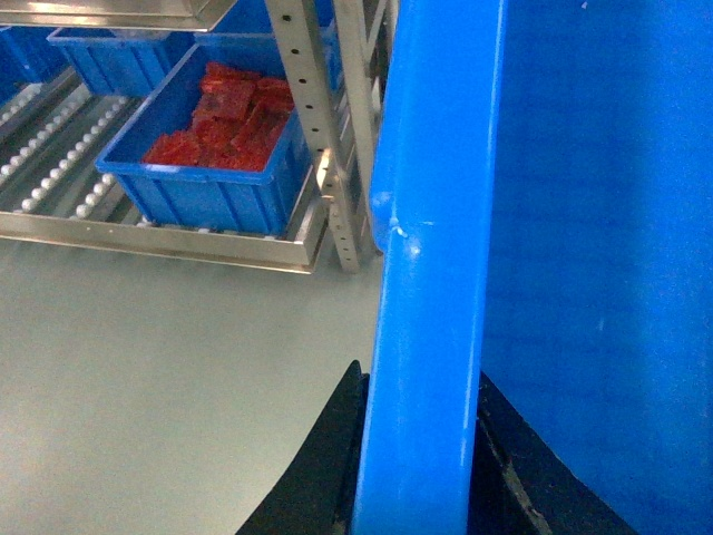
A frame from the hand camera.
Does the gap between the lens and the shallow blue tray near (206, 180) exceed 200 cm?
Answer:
no
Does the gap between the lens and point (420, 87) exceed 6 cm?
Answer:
yes
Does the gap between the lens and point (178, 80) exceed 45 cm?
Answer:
yes
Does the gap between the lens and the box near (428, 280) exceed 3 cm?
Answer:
yes
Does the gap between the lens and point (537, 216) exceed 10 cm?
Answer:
yes
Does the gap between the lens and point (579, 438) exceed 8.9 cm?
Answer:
yes
